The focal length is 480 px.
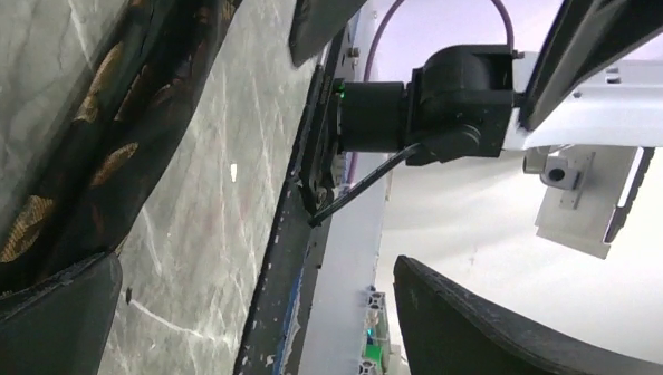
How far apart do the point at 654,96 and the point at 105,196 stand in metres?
0.373

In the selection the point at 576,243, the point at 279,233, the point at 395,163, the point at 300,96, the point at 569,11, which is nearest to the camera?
the point at 569,11

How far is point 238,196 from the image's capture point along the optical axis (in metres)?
0.262

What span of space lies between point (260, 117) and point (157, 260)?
0.129 meters

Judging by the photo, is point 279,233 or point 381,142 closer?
point 279,233

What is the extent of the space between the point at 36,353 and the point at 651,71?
0.415 metres

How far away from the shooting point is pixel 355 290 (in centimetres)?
67.1

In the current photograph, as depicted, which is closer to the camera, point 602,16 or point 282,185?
point 602,16

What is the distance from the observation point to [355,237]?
648 millimetres

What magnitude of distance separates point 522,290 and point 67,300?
1.821 meters

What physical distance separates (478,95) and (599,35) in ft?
0.673

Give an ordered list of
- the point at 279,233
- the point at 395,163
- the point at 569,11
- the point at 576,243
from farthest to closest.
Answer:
the point at 576,243 → the point at 395,163 → the point at 279,233 → the point at 569,11

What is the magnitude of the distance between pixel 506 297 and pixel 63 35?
1.820 metres

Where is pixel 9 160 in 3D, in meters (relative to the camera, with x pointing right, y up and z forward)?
(-0.083, 0.007, 0.115)

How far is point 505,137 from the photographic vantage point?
38.7 centimetres

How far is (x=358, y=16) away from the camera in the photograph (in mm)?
567

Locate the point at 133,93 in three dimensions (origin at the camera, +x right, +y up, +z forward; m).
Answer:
(-0.065, 0.031, 0.153)

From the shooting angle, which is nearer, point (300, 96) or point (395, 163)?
point (300, 96)

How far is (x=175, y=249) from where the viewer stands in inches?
7.85

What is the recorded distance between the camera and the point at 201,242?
0.729 feet

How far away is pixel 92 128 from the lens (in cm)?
13.4

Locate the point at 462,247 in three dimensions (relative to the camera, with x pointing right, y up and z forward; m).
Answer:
(0.446, -0.207, 1.717)

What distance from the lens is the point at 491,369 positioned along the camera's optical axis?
86 mm
